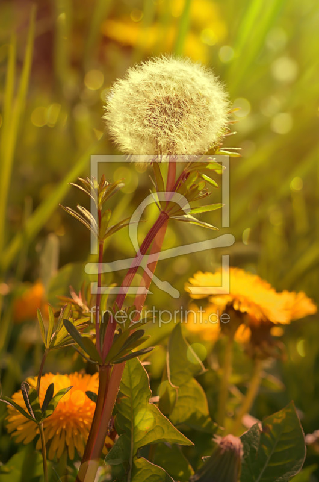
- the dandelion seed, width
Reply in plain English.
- Close to 44mm.
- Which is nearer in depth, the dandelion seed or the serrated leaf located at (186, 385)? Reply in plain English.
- The dandelion seed, I think.
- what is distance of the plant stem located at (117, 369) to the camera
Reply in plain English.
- I'd estimate 220mm.
